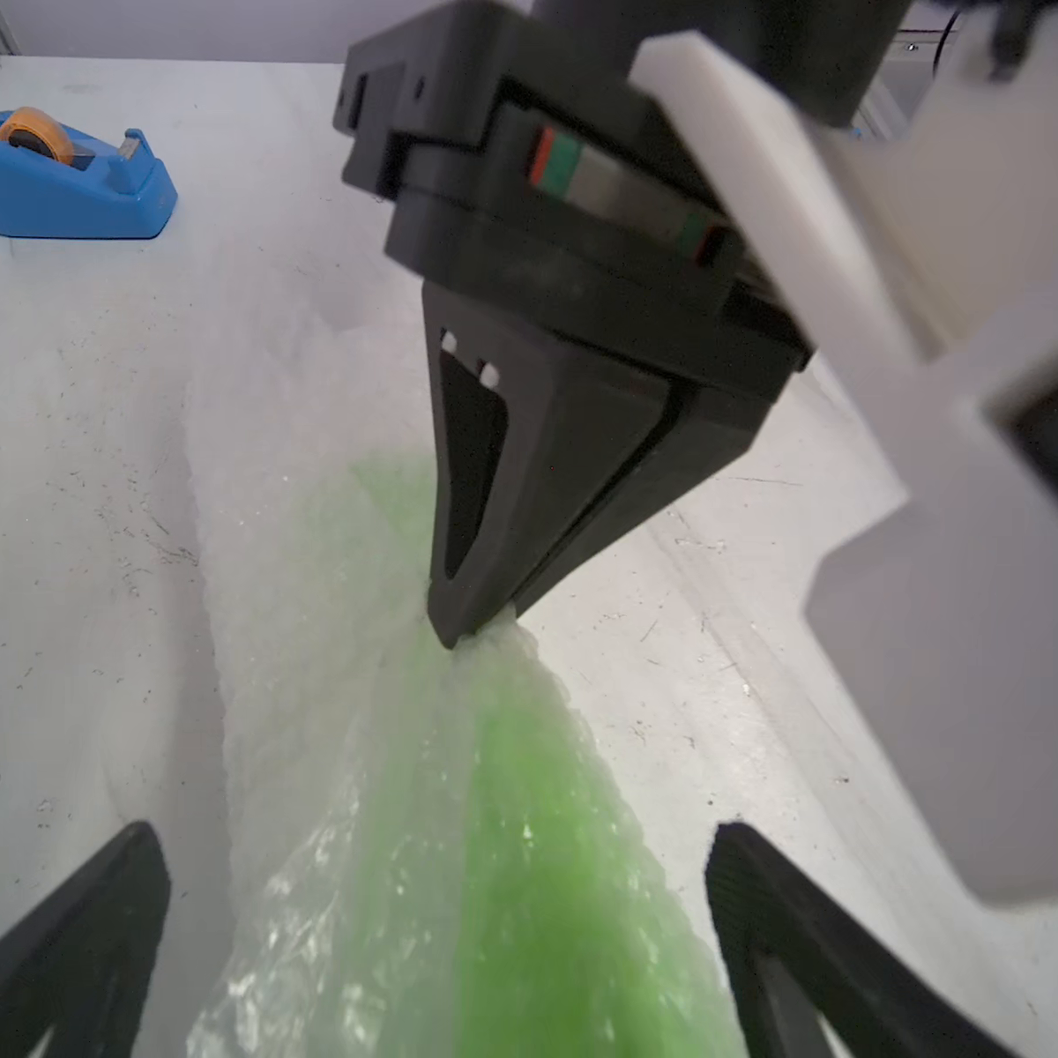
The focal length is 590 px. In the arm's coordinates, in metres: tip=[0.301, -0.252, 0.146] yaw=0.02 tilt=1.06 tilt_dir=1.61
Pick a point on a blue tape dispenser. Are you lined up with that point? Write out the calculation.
Blue tape dispenser: pixel (57, 185)
Going straight down, the gripper lands at: (464, 904)
Offset right in the image ~ -0.245 m
Offset up in the image ~ 0.356 m
Image right, in the arm's axes = (cos(yaw), sin(yaw)) = (cos(0.02), sin(0.02)) = (1.000, 0.020)
Image up, in the arm's axes = (-sin(yaw), cos(yaw)) = (-0.020, 1.000)
Move = offset right * image right + offset up * image up = -0.245 * (1.000, 0.020) + 0.356 * (-0.020, 1.000) = (-0.252, 0.351) m
New position = tip + move = (0.301, -0.252) + (-0.252, 0.351) = (0.049, 0.099) m
Distance to move = sqrt((-0.252)**2 + 0.351**2) = 0.432 m
Lined up (within 0.02 m)? 0.432 >= 0.02, so no
